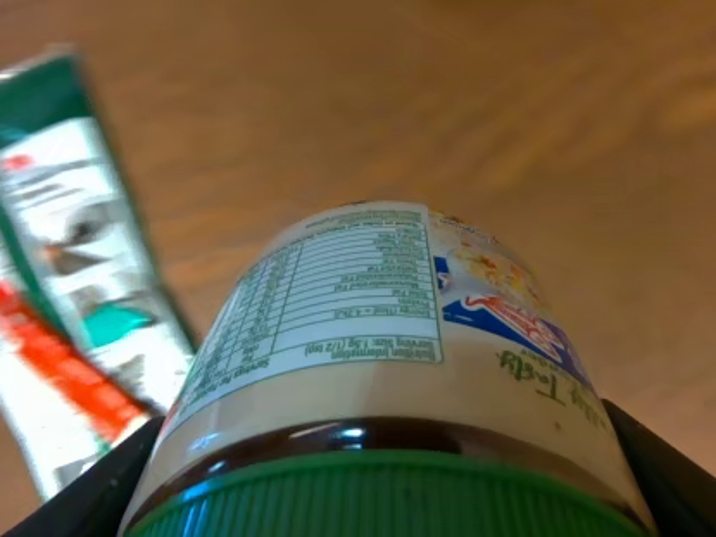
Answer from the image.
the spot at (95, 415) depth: 358 mm.
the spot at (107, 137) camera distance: 341 mm.
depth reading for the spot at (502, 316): 75 mm.
